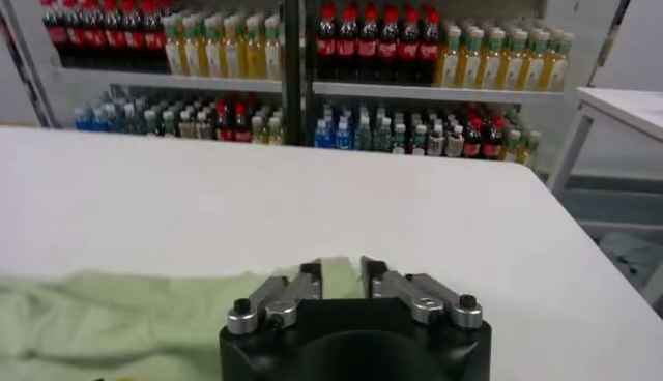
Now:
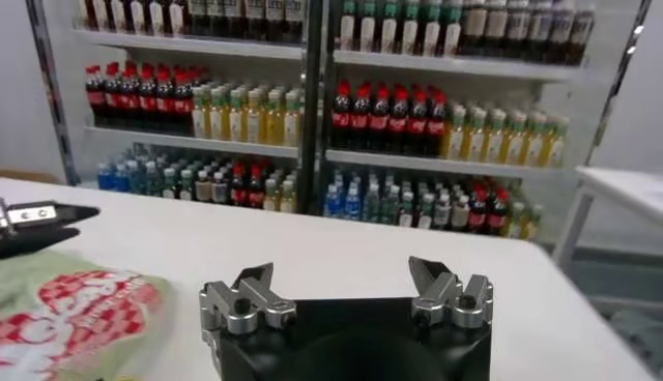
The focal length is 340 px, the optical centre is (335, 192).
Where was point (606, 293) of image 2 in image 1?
[599, 218]
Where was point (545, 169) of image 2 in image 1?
[545, 93]
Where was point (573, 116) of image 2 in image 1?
[578, 32]
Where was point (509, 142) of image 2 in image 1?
[507, 64]
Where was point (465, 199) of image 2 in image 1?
[460, 129]
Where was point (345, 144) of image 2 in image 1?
[332, 74]
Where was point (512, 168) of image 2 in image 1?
[510, 93]
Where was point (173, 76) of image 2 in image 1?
[140, 5]
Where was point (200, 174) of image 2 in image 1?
[182, 115]
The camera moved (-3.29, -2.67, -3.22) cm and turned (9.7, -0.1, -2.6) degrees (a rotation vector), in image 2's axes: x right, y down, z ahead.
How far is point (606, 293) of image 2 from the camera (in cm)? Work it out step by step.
In image 1: (599, 218)
Lens distortion: small
Corrected for the turn = (599, 218) rotated by (-9.7, 0.1, 2.6) degrees = (605, 290)
Shift in y = 290 − 293 = -3 px, too small to triangulate
Depth by eye ≈ 181.9 cm
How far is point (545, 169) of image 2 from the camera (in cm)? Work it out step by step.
In image 1: (545, 93)
Lens distortion: small
Corrected for the turn = (545, 93) rotated by (-9.7, 0.1, 2.6) degrees = (542, 162)
Shift in y = 162 − 169 = -7 px, too small to triangulate
Depth by eye ≈ 124.4 cm
